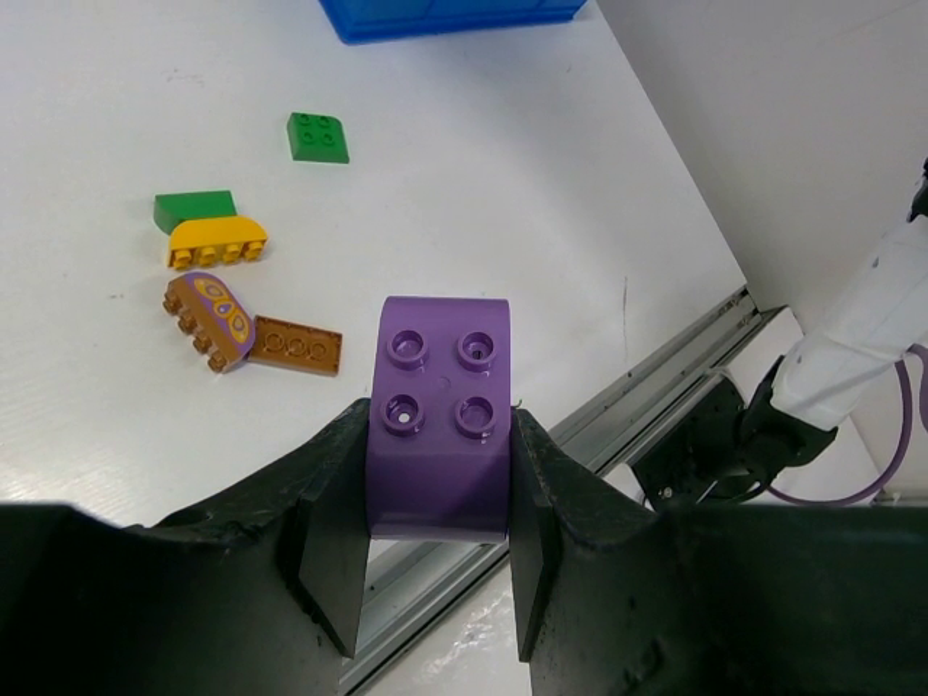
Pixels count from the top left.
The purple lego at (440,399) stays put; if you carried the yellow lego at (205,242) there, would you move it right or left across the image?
Right
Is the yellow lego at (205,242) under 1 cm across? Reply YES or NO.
NO
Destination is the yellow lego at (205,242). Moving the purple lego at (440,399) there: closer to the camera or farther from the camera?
Farther
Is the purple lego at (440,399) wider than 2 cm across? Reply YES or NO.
YES
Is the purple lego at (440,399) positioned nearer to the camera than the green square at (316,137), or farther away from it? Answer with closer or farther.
Closer
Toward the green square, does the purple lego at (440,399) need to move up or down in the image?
Up
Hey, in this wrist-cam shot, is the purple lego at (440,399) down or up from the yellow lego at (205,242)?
Down
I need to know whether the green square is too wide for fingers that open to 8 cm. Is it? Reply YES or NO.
NO
